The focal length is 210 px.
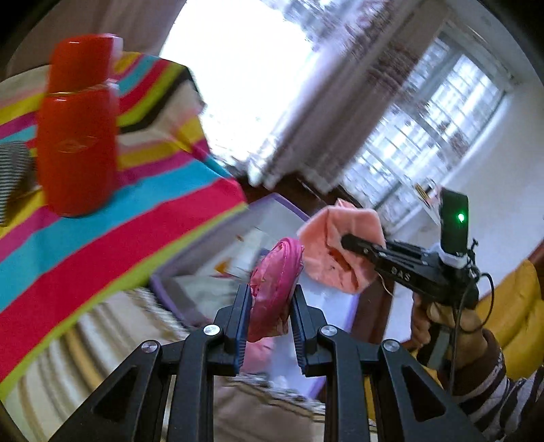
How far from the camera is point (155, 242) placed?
244mm

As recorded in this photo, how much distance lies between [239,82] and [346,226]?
0.941 meters

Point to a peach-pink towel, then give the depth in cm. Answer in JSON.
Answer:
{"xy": [336, 251], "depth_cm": 24.2}

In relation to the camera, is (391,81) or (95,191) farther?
(391,81)

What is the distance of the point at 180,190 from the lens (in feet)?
1.052

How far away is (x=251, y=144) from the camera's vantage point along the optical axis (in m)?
1.295

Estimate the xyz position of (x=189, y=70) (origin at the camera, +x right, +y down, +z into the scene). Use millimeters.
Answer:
(-169, -349, 323)

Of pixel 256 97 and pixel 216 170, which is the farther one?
pixel 256 97

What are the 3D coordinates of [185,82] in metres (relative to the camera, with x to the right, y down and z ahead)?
(-0.172, -0.314, 0.326)

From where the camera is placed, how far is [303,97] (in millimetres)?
909

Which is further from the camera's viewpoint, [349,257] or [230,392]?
[349,257]

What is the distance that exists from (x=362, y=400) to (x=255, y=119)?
1.331 m

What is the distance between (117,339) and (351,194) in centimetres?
209.1

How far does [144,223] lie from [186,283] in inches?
4.05

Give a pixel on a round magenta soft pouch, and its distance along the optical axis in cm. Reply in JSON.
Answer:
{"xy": [275, 289], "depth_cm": 11.4}

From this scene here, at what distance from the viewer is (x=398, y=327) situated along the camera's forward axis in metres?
1.121

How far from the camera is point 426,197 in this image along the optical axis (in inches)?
46.14

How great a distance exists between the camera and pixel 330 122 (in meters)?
1.358

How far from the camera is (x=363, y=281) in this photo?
0.754ft

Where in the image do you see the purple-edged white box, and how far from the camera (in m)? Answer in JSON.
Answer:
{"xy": [272, 211], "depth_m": 0.444}
